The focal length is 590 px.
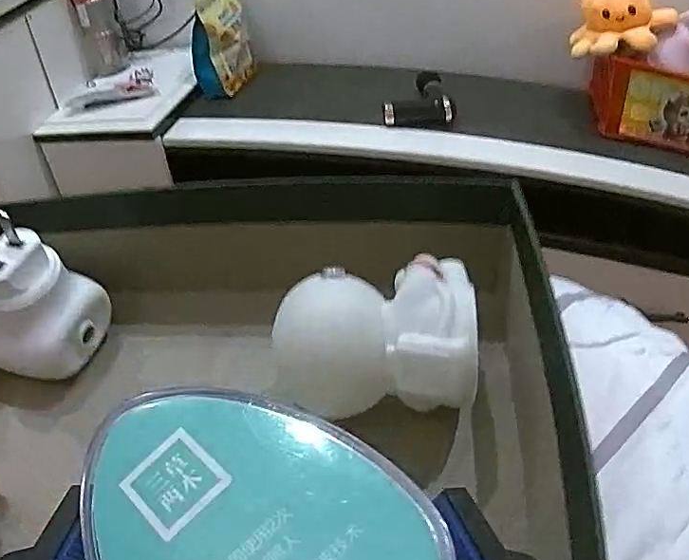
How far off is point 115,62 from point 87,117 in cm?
22.0

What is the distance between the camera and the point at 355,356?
178 millimetres

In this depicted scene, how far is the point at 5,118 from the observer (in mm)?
984

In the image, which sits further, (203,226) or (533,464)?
(203,226)

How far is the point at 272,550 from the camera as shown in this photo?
0.271 ft

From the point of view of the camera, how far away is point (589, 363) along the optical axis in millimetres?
219

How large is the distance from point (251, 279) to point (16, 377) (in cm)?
11.1

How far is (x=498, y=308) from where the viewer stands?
226mm

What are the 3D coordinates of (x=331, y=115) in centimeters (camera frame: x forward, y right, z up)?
(105.4, -1.8, 30.4)

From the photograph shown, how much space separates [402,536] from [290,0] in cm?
127.0

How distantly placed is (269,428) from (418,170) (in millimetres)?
892

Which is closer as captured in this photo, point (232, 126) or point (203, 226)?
point (203, 226)

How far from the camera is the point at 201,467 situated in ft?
0.309

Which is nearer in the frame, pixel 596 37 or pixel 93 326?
pixel 93 326

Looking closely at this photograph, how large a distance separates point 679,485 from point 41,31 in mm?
1284

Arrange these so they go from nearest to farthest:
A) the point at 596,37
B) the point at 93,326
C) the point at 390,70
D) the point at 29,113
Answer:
the point at 93,326, the point at 596,37, the point at 29,113, the point at 390,70

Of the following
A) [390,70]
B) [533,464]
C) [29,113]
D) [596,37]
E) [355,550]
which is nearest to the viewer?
[355,550]

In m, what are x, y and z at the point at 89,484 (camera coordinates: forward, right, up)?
(0.092, -0.045, -0.036)

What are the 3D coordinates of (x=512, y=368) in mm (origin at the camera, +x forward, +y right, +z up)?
(209, 63, -31)

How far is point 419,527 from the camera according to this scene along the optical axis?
85mm

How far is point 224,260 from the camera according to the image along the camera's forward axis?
0.237 meters

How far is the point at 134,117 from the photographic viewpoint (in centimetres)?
104.2

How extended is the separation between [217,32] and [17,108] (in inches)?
16.93
